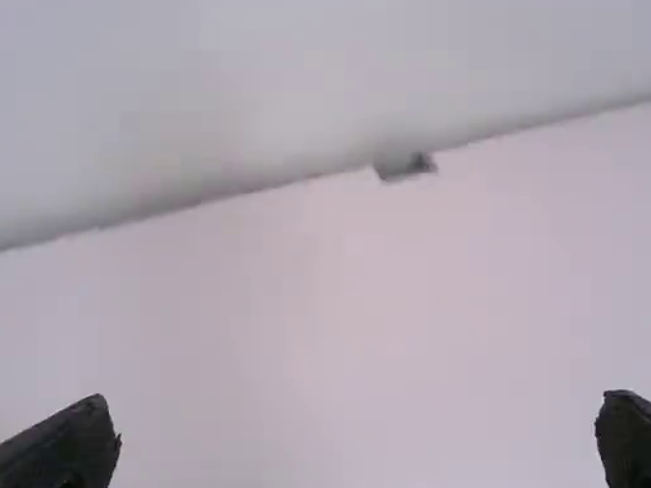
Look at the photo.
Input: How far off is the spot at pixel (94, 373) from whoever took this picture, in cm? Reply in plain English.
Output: From the lens, the spot at pixel (94, 373) is about 37.8 cm away.
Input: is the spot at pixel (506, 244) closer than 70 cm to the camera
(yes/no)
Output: yes
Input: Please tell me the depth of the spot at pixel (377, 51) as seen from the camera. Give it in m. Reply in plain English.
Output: Measured from the camera, the spot at pixel (377, 51) is 0.461 m away.
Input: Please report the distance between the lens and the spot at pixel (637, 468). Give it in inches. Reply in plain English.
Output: The spot at pixel (637, 468) lies at roughly 3.1 in from the camera.
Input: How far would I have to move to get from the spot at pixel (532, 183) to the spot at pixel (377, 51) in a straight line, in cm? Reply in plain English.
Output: In the real scene, the spot at pixel (532, 183) and the spot at pixel (377, 51) are separated by 21.0 cm, point to point.
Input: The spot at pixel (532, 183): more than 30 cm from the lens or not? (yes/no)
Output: yes
